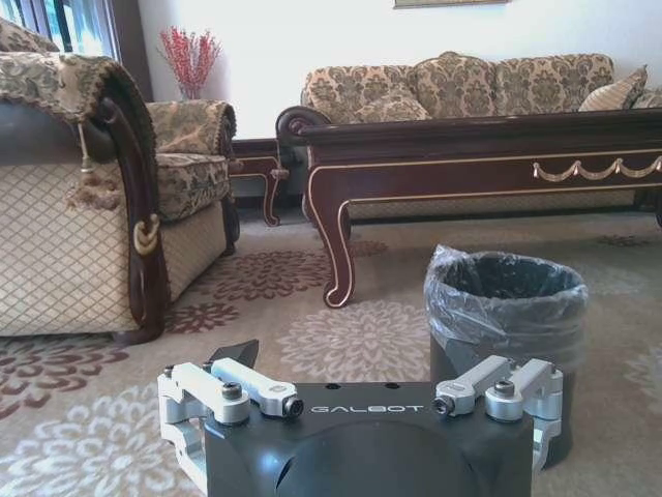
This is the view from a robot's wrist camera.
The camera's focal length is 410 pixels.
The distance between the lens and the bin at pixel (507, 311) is 519 millimeters.
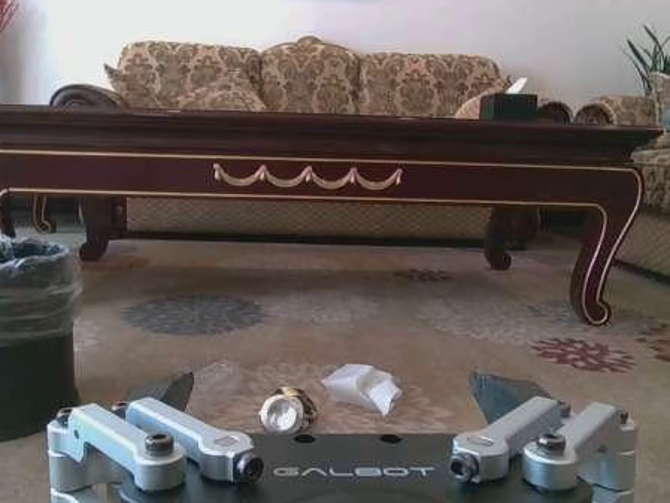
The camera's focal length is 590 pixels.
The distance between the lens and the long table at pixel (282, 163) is 1406 millimeters.
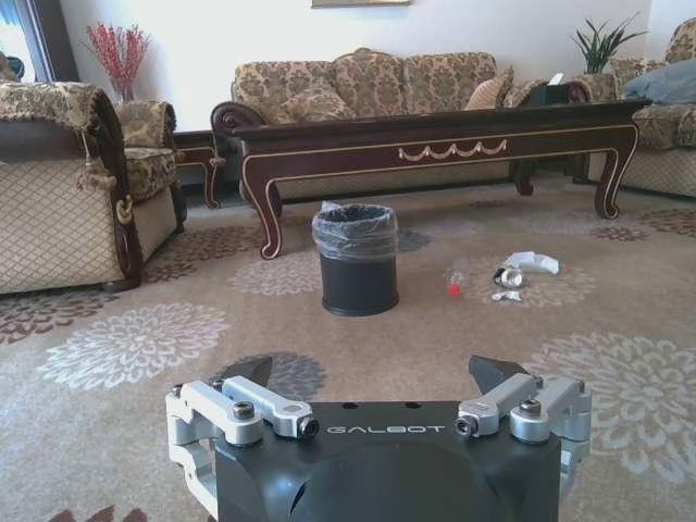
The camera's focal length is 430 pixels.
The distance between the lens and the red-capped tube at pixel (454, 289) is 1212 millimeters.
